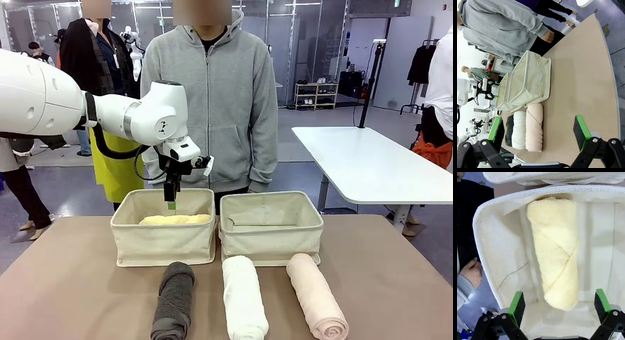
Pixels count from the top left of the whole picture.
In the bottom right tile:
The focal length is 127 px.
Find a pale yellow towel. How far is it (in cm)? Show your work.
Position in the image: (556, 252)
Edge pixels: (536, 255), (577, 253)
Size in the image = sqrt((577 - 536)**2 + (255 - 253)**2) = 41 px
Actual size ~ 7.0 cm
Distance from the camera = focal length * actual size / size in the image = 127 * 7.0 / 41 = 21.7 cm
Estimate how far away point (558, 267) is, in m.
0.21
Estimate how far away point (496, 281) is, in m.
0.18
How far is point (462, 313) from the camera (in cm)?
207.1
